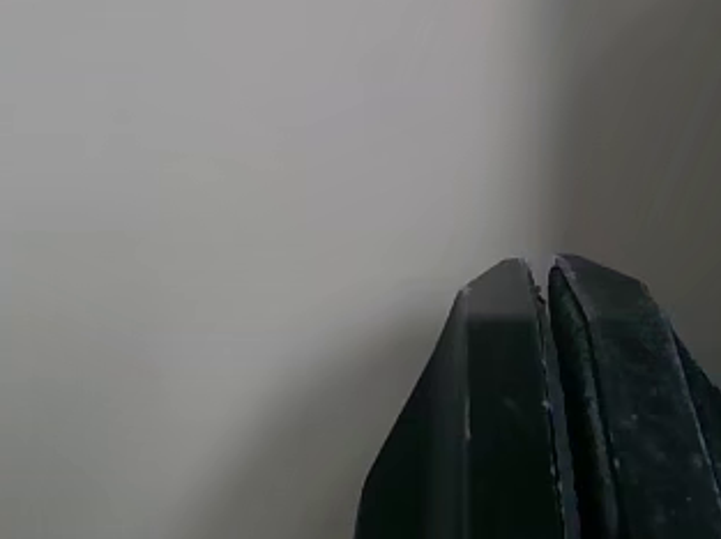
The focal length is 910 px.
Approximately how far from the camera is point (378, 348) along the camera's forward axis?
107mm

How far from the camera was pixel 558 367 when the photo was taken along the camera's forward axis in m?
0.075

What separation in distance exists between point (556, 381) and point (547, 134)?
4.8 centimetres

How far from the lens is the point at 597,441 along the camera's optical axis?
0.066m

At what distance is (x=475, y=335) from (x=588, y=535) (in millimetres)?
19

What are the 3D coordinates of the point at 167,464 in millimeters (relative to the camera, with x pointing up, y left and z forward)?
(-21, 21, 104)

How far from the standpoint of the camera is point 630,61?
0.114 metres

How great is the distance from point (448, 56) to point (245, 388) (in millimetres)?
50

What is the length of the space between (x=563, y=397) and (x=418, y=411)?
12 mm

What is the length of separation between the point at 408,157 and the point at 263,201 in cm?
1.9

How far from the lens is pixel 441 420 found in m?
0.070

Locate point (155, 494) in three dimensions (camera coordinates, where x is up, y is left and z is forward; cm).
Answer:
(-2.4, 2.2, 10.3)

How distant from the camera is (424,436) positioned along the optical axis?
2.75 inches

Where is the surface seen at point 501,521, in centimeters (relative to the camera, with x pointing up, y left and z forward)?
(-1.7, -1.0, 6.2)

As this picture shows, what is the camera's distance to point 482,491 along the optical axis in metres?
0.064

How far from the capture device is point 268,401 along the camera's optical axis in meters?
0.106

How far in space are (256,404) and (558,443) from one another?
0.152 feet

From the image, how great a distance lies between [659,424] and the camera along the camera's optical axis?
66 mm
